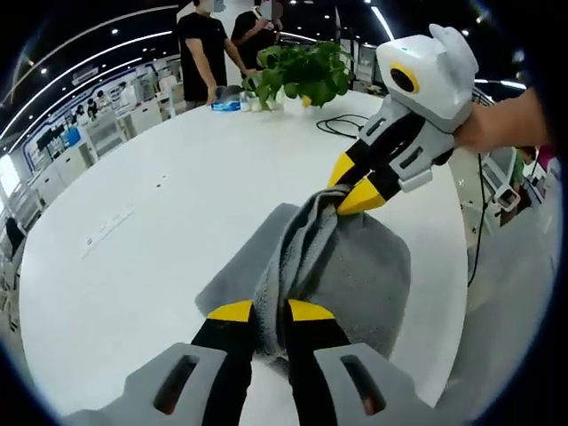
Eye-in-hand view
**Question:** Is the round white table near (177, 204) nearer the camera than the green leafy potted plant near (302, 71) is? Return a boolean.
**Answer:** true

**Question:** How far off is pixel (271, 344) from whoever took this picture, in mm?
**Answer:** About 88 mm from the camera.

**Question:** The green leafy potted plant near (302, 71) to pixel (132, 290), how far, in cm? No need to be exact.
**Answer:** Straight line: 66 cm.

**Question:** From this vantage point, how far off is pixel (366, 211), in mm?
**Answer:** Estimated at 277 mm.

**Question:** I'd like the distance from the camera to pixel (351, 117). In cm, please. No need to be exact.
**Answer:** I'd estimate 64 cm.

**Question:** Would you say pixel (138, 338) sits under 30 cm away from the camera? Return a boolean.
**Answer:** true

